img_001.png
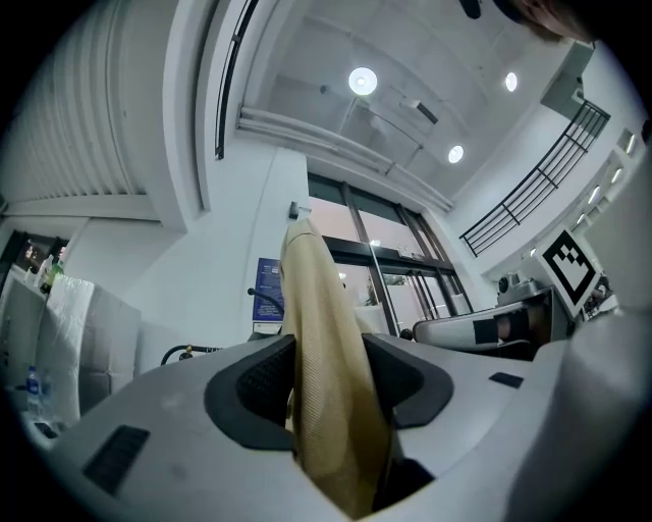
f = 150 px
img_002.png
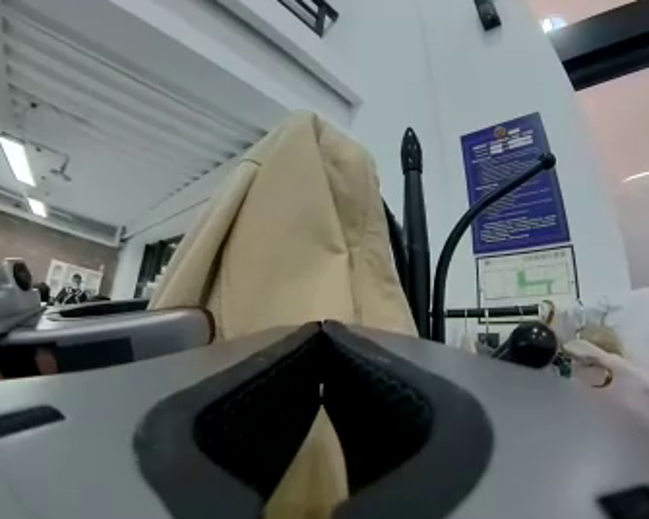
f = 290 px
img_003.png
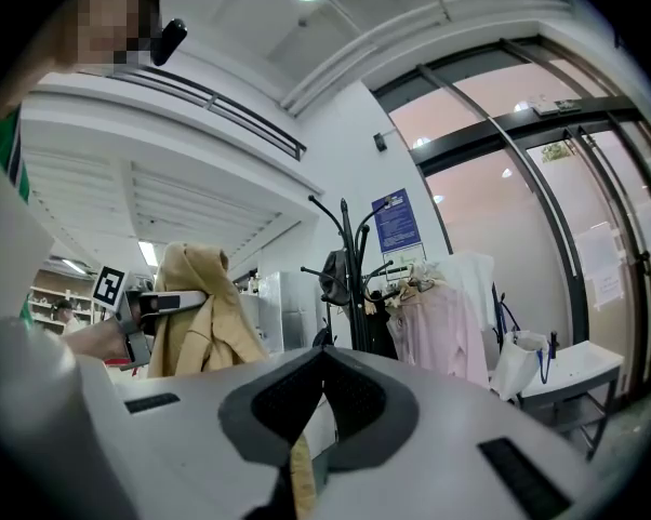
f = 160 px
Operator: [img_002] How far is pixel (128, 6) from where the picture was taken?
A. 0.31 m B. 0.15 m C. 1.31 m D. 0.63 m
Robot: D
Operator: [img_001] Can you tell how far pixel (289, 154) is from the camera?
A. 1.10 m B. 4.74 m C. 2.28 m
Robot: C
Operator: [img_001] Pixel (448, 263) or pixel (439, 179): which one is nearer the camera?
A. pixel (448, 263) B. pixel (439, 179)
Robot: A
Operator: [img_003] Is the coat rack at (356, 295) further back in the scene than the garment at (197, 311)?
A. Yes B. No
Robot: A
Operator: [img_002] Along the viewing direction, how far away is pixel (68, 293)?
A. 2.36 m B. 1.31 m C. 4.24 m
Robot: C
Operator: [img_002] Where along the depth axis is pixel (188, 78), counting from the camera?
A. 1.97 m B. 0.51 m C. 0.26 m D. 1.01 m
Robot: D
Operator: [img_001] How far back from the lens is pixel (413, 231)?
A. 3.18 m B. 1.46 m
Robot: A
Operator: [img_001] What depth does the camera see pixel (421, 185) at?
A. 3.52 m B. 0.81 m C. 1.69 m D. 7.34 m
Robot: A
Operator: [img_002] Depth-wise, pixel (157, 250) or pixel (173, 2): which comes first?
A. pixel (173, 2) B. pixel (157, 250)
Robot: A
